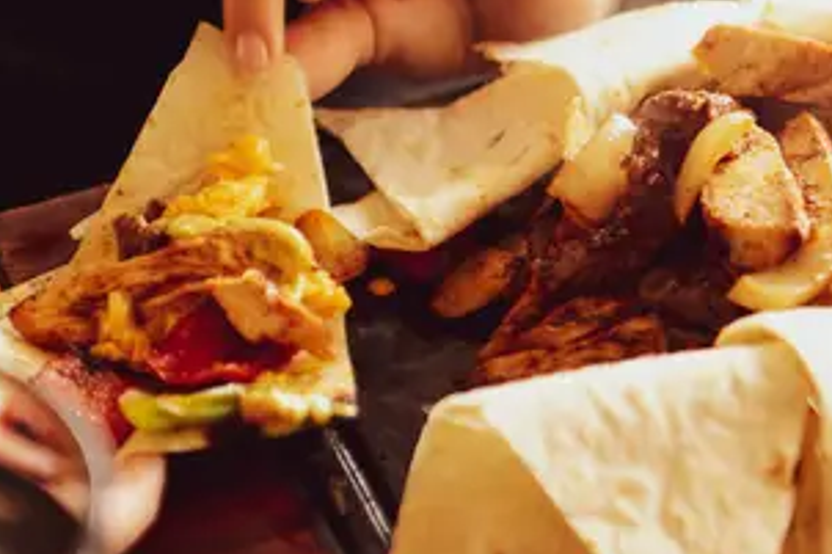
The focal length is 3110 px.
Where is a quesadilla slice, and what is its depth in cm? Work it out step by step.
Pixel: (210, 268)
Endpoints: (183, 445), (221, 37)
Apparent span = √((221 − 183)² + (445 − 37)²) = 410 px
Actual span ≈ 10.5 cm
Distance from the camera = focal length × actual span ÷ apparent span = 3110 × 10.5 ÷ 410 = 79.6 cm
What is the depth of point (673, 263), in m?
0.807
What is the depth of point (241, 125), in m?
0.856
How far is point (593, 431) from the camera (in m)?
0.709
